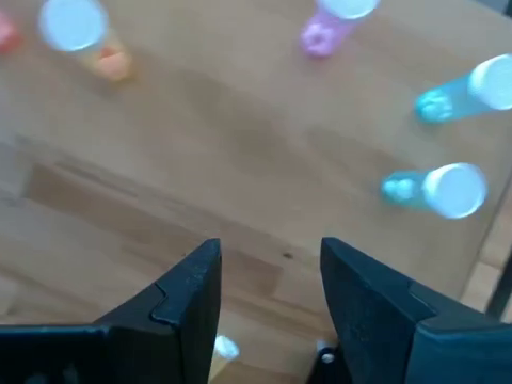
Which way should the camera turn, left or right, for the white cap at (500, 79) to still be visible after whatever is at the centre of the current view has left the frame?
right

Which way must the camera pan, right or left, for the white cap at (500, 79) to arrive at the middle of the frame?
right

